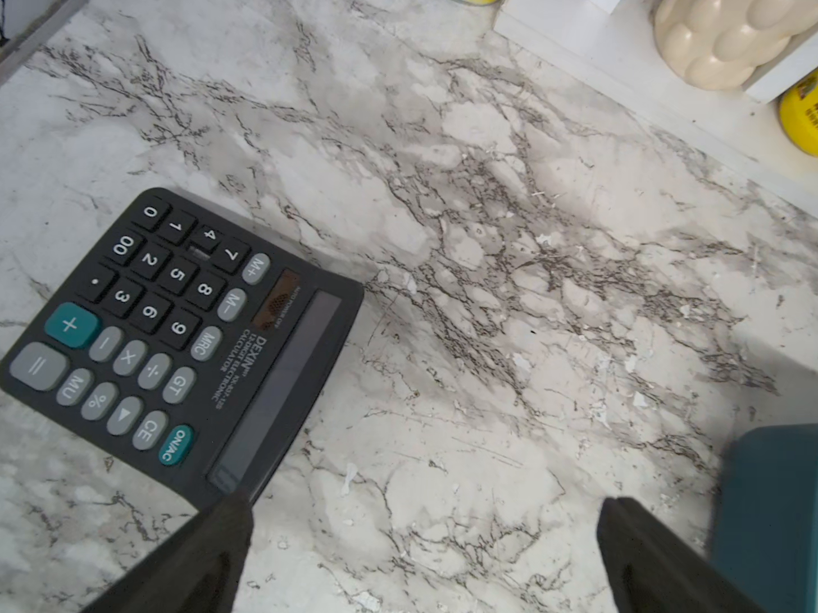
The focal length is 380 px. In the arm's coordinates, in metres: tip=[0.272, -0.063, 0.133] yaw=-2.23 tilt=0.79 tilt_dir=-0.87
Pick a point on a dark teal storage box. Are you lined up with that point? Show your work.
Dark teal storage box: pixel (768, 524)
Spot straight below the gripper: (376, 464)
Error right in the picture ~ 0.218 m
Error up in the picture ~ -0.030 m
Picture right, in the arm's axes = (cos(yaw), sin(yaw)) = (cos(-2.23), sin(-2.23)) = (-0.612, -0.790)
Picture up, in the arm's axes = (-sin(yaw), cos(yaw)) = (0.790, -0.612)
Move = error right * picture right + error up * picture up = 0.218 * (-0.612, -0.790) + (-0.030) * (0.790, -0.612) = (-0.157, -0.154) m
Target = tip + move = (0.272, -0.063) + (-0.157, -0.154) = (0.115, -0.217) m
Distance to move = sqrt((-0.157)**2 + (-0.154)**2) = 0.220 m
Lined up (within 0.02 m)? 0.220 >= 0.02, so no
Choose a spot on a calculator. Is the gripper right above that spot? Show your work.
Calculator: pixel (176, 353)
Spot straight below the gripper: (376, 464)
Error right in the picture ~ -0.102 m
Error up in the picture ~ 0.052 m
Picture right, in the arm's axes = (cos(yaw), sin(yaw)) = (cos(-2.23), sin(-2.23)) = (-0.612, -0.790)
Picture up, in the arm's axes = (-sin(yaw), cos(yaw)) = (0.790, -0.612)
Move = error right * picture right + error up * picture up = -0.102 * (-0.612, -0.790) + 0.052 * (0.790, -0.612) = (0.104, 0.049) m
Target = tip + move = (0.272, -0.063) + (0.104, 0.049) = (0.376, -0.014) m
Distance to move = sqrt(0.104**2 + 0.049**2) = 0.115 m
Lined up (within 0.02 m)? 0.115 >= 0.02, so no
